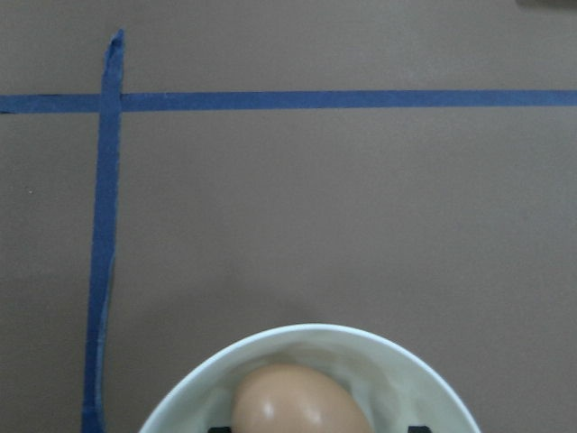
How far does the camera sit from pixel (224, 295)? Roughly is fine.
Approx. 19 centimeters.
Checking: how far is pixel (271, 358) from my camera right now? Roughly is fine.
Approx. 17 centimeters.
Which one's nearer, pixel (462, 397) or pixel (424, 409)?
Pixel (424, 409).
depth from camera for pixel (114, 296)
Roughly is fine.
Approx. 18 centimeters.
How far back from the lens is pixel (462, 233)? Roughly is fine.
Approx. 21 centimeters.
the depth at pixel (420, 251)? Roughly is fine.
Approx. 20 centimeters.
